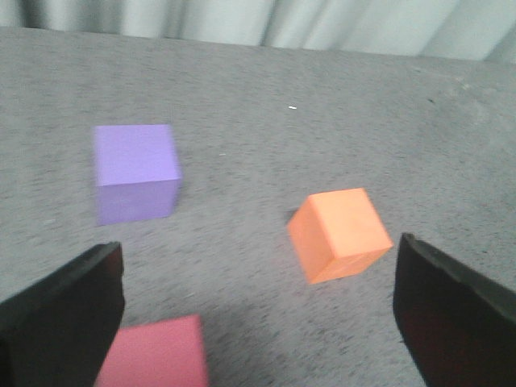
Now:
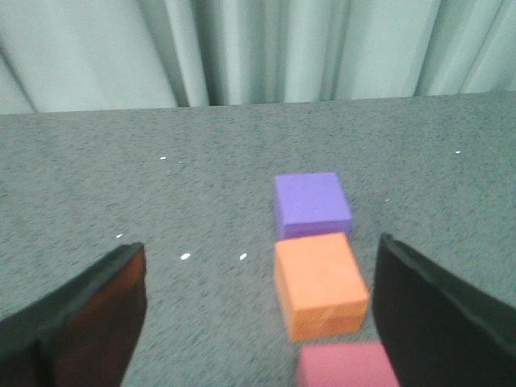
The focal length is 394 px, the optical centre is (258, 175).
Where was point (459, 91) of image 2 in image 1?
[301, 46]
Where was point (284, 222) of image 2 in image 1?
[101, 182]
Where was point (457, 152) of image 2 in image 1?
[292, 108]
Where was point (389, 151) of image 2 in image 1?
[229, 102]
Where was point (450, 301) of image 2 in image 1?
on the gripper
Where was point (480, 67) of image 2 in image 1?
[320, 24]
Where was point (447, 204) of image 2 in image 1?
[277, 159]
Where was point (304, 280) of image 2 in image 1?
hidden
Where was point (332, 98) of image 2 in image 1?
[177, 37]
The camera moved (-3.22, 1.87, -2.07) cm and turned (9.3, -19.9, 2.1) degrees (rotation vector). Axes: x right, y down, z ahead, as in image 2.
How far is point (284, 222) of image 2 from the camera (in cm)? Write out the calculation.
Match in image 1: (101, 182)
Lens distortion: small
Without the rotation = (101, 182) rotated by (-9.3, 19.9, -2.1) degrees = (246, 248)
Shift in x = 246 - 284 = -38 px
Pixels from centre = 246 - 258 = -12 px
Depth = (focal length · move right - pixels from centre · move ahead) / shift = (394 · (-3.22) - (-12) · (-2.07)) / (-38) = (-1268.68 - 24.84) / (-38) = -1293.52 / (-38) = 34.0 cm
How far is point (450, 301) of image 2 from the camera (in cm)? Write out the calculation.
Match in image 1: it moves with the camera, so can't triangulate
Depth by eye ≈ 7.7 cm
